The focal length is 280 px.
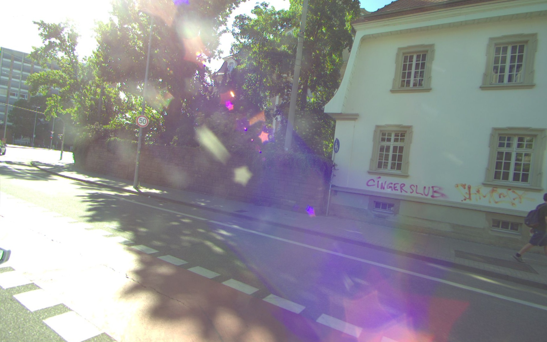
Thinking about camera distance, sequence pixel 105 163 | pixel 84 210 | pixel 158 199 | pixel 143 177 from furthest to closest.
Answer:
pixel 105 163
pixel 143 177
pixel 158 199
pixel 84 210

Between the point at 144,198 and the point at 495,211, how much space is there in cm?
1334

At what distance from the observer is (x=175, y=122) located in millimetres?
18443

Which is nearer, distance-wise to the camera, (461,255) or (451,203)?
(461,255)

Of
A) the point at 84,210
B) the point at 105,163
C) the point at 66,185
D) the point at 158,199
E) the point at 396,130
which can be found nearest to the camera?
the point at 84,210

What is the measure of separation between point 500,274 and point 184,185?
553 inches

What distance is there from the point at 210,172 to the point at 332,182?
21.3 ft

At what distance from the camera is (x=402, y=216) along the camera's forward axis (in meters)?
10.9

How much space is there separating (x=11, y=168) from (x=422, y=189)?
23792 mm

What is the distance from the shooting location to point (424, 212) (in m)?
10.5

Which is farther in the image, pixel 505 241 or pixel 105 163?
pixel 105 163

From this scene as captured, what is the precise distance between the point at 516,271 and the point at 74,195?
524 inches

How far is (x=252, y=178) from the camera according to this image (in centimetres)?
1343

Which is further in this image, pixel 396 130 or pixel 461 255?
pixel 396 130

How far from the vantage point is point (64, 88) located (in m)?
32.0

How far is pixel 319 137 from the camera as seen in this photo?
18454 millimetres

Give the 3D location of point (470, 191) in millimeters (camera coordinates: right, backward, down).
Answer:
(6942, -9963, 456)

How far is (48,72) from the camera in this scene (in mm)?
32524

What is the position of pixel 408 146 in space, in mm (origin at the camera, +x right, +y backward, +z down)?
(5239, -11006, -1203)

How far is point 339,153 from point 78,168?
74.2ft

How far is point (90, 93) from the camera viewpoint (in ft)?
101

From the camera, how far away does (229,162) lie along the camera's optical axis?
14302mm

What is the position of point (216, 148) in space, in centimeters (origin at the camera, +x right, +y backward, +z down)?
(-292, -1419, -147)
